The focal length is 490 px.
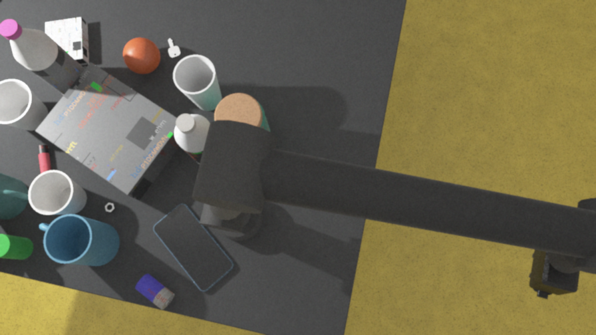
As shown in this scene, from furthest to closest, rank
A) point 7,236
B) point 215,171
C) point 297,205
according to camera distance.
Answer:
point 7,236
point 297,205
point 215,171

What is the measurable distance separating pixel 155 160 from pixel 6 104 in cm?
32.5

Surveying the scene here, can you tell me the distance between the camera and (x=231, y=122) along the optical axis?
44.4 cm

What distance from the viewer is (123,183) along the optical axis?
2.838 feet

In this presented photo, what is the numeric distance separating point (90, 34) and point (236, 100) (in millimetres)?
413

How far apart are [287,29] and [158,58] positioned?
0.261 meters

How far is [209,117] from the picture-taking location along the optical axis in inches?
37.36

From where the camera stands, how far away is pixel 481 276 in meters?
1.736

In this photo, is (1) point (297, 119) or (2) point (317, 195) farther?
(1) point (297, 119)

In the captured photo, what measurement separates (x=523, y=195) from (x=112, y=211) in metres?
1.481

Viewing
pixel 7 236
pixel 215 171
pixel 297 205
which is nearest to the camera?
pixel 215 171

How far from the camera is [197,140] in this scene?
2.640ft

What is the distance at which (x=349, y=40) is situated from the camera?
3.196ft

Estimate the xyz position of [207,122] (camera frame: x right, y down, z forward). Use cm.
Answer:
(-15.3, -7.6, 82.3)

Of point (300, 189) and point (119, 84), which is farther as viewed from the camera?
point (119, 84)

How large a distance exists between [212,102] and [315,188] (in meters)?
0.511

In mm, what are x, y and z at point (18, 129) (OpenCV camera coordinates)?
(-554, -76, 962)

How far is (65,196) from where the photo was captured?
92.1cm

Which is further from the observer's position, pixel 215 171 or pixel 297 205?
pixel 297 205

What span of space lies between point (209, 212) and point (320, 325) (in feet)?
0.957

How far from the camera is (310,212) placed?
896 mm

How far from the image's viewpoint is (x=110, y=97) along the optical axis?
2.970ft

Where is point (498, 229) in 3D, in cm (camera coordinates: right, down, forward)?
(19.7, 6.1, 47.8)
